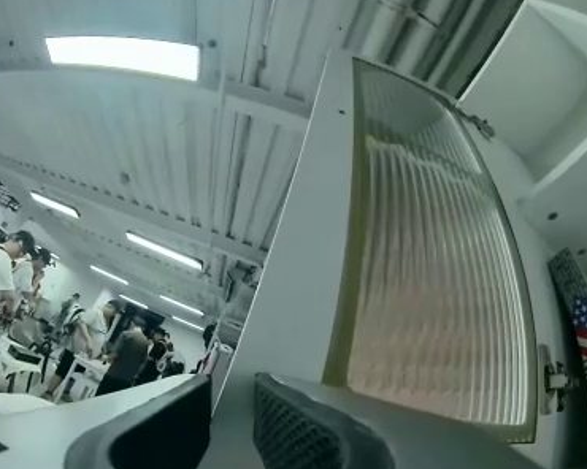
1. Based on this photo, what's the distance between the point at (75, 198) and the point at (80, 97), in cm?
Roughly 188 cm
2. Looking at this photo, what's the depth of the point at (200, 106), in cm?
Roughly 164 cm
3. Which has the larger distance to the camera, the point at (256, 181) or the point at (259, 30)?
The point at (256, 181)
